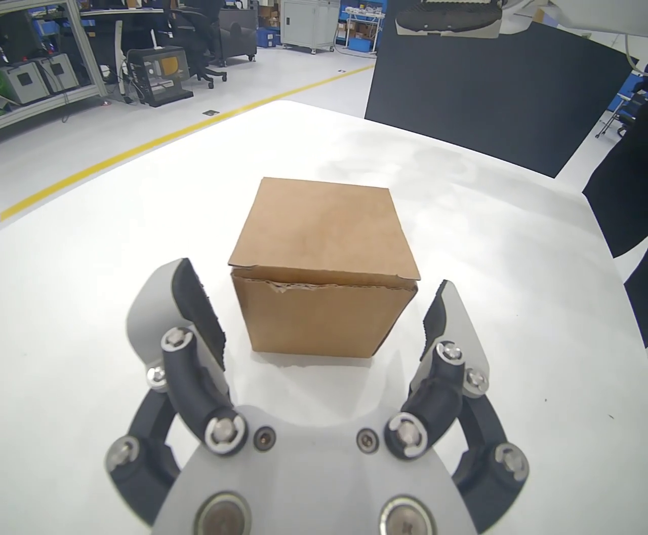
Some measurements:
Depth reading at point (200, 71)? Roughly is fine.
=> ~2.68 m
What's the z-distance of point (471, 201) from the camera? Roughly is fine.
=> ~0.31 m
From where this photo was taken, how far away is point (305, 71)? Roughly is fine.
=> ~3.49 m
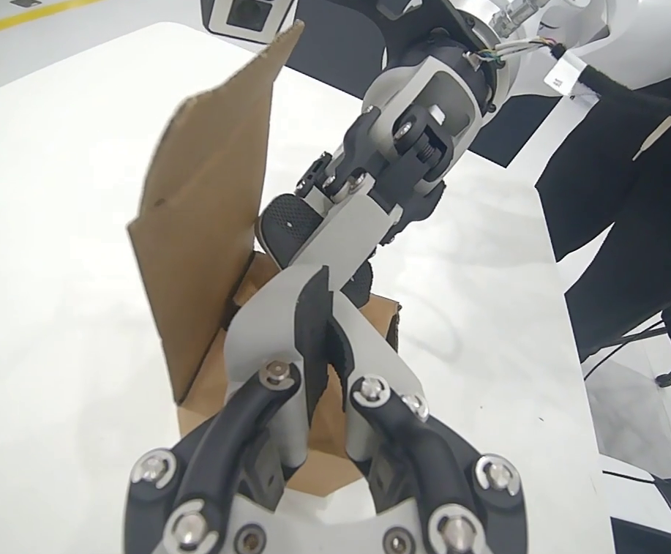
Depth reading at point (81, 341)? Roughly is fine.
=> ~0.20 m
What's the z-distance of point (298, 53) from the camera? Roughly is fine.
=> ~0.99 m
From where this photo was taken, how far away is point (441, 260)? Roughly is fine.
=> ~0.35 m
